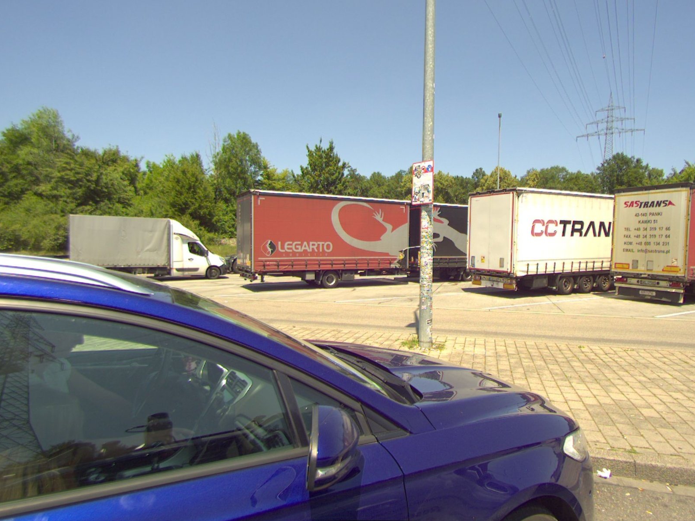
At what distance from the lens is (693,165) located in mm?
37886

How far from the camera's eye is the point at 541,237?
16.3 m

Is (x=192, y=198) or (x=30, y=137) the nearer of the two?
(x=192, y=198)

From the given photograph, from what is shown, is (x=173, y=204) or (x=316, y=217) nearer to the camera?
(x=316, y=217)

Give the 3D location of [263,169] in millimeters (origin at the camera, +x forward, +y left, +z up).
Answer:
(42323, 8154, 8545)

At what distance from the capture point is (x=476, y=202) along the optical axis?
1708 cm

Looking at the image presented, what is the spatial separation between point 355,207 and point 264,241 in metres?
4.55

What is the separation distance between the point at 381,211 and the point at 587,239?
9.06 metres

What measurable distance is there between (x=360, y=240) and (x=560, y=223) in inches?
336

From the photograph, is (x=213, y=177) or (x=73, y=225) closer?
(x=73, y=225)

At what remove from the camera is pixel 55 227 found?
29.8m

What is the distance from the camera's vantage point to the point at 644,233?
14696 mm

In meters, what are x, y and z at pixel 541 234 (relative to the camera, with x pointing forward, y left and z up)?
(16.33, -7.59, 0.98)

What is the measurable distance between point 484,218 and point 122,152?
4740 centimetres

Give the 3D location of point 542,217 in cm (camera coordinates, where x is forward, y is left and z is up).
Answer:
(1618, -754, 161)

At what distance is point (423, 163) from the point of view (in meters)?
6.40

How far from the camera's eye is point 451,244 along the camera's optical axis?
73.0 feet

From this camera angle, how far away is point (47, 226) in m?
29.6

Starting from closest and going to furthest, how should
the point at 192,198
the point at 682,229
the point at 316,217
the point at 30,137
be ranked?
the point at 682,229 → the point at 316,217 → the point at 192,198 → the point at 30,137

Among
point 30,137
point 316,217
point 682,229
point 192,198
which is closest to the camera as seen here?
point 682,229

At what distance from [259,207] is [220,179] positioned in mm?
27135

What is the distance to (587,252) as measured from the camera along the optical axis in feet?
57.8

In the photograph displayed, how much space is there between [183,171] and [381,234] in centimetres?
2477
